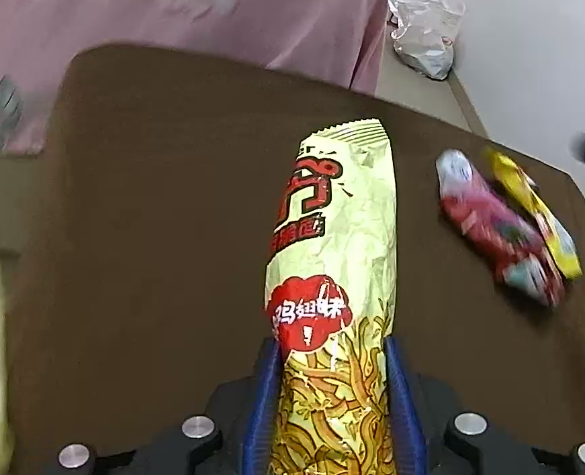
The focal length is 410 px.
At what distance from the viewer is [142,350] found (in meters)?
0.150

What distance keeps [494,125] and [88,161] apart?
1.464 metres

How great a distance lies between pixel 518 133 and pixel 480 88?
34.7cm

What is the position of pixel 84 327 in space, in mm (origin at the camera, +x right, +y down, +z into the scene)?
(-82, 34, 146)

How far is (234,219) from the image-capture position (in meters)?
0.207

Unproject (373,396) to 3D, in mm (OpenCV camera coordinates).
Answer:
(21, 42, 103)

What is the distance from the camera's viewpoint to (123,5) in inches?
12.41

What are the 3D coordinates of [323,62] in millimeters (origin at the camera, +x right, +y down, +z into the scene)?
(27, -167, 370)

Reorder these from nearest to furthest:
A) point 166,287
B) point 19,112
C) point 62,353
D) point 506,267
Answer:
point 62,353 < point 166,287 < point 506,267 < point 19,112

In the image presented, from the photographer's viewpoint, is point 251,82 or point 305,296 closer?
point 305,296

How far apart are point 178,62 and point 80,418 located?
25.6 centimetres

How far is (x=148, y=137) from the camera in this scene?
8.85 inches

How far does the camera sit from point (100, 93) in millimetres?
237

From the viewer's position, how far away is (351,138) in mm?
147

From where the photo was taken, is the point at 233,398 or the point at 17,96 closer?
the point at 233,398

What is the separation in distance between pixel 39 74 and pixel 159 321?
0.363 metres

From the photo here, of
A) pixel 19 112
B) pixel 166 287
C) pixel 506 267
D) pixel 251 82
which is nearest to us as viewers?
pixel 166 287

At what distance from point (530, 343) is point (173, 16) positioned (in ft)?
1.276

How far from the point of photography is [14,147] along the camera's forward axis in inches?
16.67

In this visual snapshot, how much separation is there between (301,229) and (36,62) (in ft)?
1.310

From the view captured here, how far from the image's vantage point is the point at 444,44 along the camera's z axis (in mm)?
1545

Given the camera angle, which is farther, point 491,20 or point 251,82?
point 491,20

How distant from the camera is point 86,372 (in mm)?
135
